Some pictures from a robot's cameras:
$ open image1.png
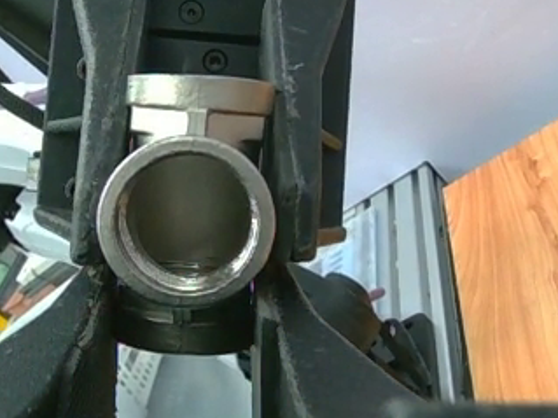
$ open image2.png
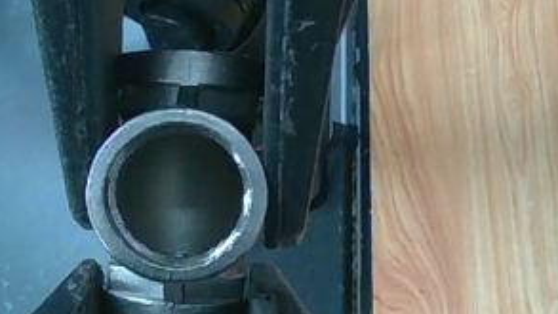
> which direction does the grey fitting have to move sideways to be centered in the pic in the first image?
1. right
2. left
1.
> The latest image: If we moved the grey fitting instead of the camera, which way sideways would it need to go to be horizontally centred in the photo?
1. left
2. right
2.
